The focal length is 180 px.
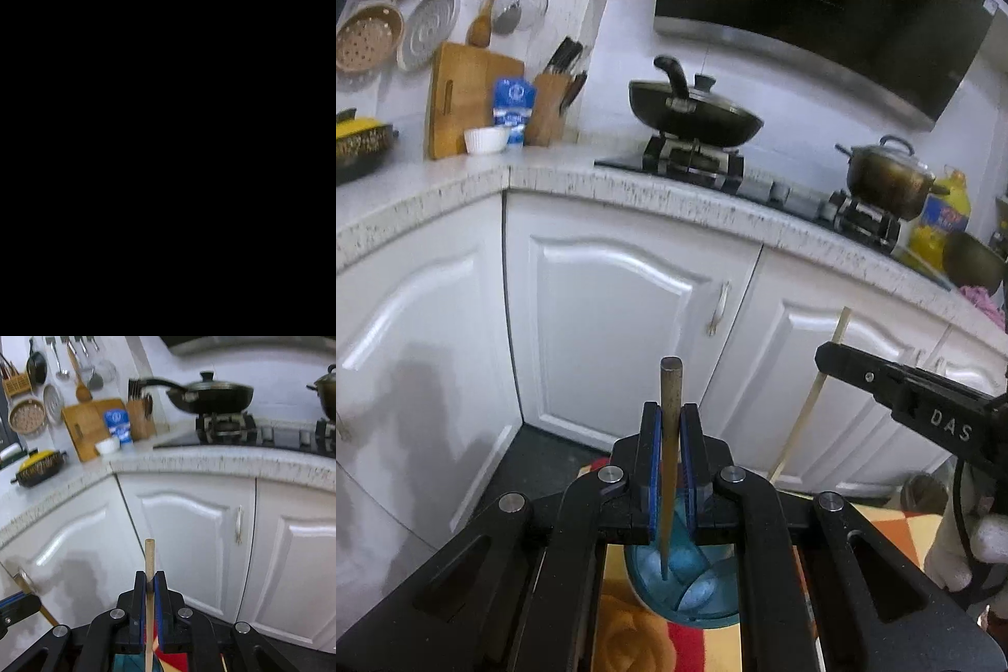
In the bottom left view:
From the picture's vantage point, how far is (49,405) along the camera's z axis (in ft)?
2.286

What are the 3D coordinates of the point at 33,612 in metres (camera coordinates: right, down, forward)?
(-0.116, 0.092, 0.107)

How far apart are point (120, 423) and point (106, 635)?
872 millimetres

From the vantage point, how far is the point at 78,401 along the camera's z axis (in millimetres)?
727

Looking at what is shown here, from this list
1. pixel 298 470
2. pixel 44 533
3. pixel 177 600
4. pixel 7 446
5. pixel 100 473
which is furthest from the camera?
pixel 7 446

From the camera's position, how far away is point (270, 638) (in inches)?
21.11

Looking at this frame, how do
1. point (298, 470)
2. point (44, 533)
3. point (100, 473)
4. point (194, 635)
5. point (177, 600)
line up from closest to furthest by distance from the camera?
point (194, 635) < point (177, 600) < point (298, 470) < point (44, 533) < point (100, 473)

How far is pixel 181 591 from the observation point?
777 millimetres

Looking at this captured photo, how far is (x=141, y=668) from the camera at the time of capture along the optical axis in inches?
6.83

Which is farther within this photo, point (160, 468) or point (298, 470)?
point (160, 468)

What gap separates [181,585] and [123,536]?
33.7cm

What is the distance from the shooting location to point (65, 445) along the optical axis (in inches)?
31.87

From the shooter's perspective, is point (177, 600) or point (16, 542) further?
point (16, 542)

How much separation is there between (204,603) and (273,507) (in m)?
0.560

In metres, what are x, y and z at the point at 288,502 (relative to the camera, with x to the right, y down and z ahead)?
(0.254, -0.013, 0.328)

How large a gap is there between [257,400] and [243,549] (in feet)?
2.266

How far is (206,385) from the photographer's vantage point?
18.00 inches

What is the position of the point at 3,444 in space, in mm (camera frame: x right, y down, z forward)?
(-937, -405, 725)

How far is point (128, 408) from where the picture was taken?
0.814 m

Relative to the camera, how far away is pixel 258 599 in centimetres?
50.2

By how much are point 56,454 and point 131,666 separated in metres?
0.832

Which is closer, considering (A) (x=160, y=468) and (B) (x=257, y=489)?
(B) (x=257, y=489)

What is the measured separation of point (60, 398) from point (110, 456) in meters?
0.413
